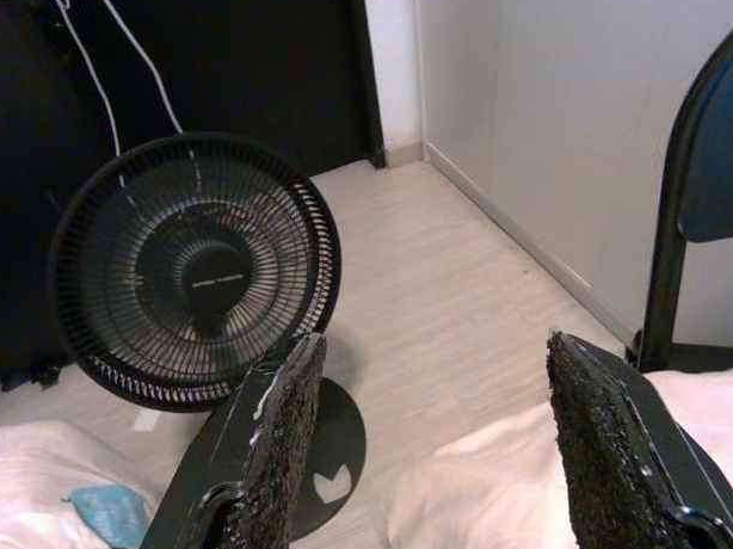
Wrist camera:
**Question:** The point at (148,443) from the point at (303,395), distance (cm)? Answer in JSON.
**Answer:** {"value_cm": 100.2}

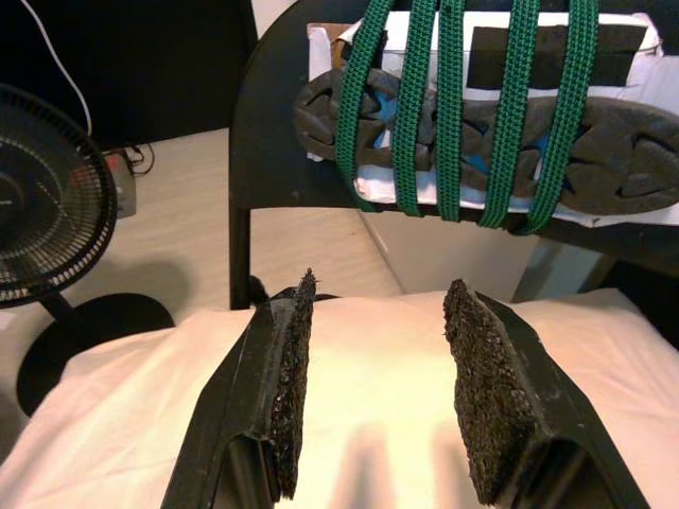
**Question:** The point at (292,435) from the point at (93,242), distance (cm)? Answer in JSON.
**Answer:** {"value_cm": 74.8}

